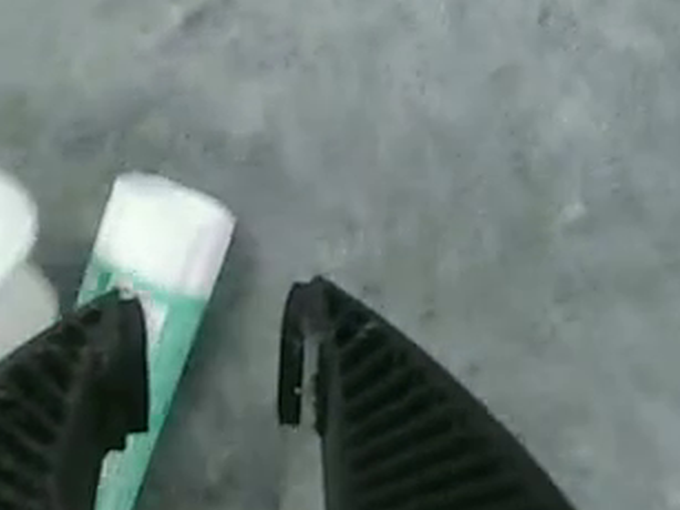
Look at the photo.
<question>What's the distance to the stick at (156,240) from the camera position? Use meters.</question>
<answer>about 0.147 m</answer>
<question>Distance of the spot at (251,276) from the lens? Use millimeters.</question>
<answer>about 161 mm</answer>
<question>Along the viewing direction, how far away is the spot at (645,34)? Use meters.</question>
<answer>about 0.157 m</answer>
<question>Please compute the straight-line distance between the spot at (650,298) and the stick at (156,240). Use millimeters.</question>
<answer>about 78 mm</answer>
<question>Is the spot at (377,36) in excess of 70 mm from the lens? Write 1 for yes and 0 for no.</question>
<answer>1</answer>
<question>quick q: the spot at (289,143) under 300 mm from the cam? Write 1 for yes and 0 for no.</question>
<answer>1</answer>
